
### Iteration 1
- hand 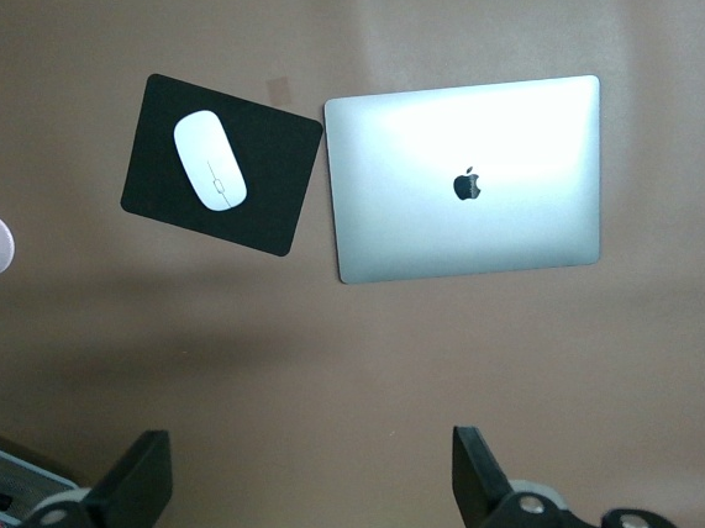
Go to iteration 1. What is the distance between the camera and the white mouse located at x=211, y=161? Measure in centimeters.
Maybe 52.4 cm.


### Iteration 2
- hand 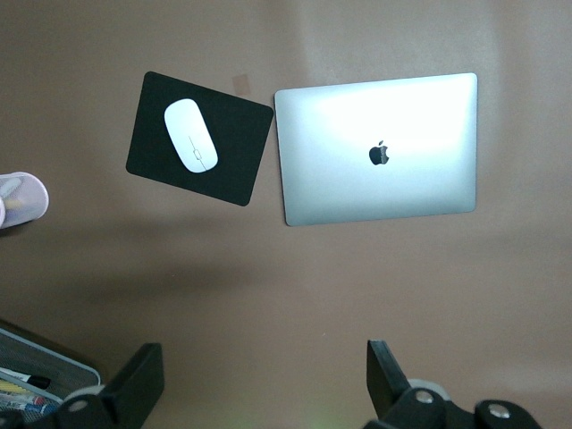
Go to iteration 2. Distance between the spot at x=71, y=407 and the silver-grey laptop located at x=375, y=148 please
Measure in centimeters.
~50.3 cm

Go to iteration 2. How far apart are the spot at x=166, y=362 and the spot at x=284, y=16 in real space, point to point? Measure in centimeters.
approx 61.0 cm

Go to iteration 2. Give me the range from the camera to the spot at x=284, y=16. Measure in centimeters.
Its depth is about 50.6 cm.

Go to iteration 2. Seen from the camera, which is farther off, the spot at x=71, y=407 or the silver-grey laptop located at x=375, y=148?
The silver-grey laptop located at x=375, y=148 is deeper.

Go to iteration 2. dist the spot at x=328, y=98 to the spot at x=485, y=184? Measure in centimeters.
Estimated: 28.4 cm.

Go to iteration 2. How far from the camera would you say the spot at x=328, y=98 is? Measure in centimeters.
The depth is 52.2 cm.

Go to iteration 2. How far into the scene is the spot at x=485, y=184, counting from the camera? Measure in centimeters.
Close to 54.6 cm.

